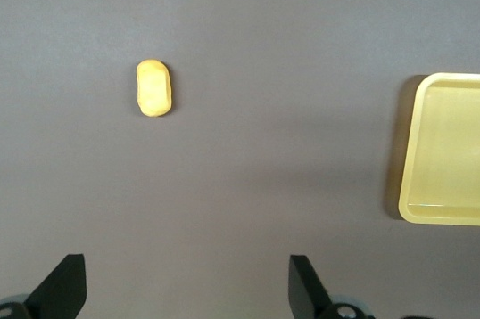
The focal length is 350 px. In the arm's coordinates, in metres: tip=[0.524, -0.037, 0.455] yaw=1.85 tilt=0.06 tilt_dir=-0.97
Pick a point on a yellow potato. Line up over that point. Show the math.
Yellow potato: pixel (154, 85)
Going straight down, the gripper lands at: (219, 154)
Offset right in the image ≈ -0.100 m
Offset up in the image ≈ 0.118 m
Image right, in the arm's axes = (cos(yaw), sin(yaw)) = (cos(1.85), sin(1.85)) = (-0.276, 0.961)
Image up, in the arm's axes = (-sin(yaw), cos(yaw)) = (-0.961, -0.276)
Move = offset right · image right + offset up · image up = -0.100 · (-0.276, 0.961) + 0.118 · (-0.961, -0.276) = (-0.086, -0.129) m
Goal = tip + move = (0.524, -0.037) + (-0.086, -0.129) = (0.438, -0.166) m
Distance to move = √((-0.086)² + (-0.129)²) = 0.155 m
Lined up before moving (within 0.02 m)? 0.155 ≥ 0.02, so no
